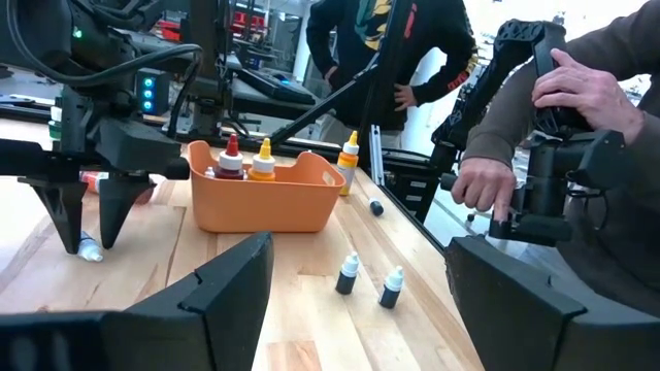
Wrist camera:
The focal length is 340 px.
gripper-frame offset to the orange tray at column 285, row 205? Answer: left: 74mm, down: 116mm, forward: 310mm
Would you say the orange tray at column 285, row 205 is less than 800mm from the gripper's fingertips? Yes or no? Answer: yes
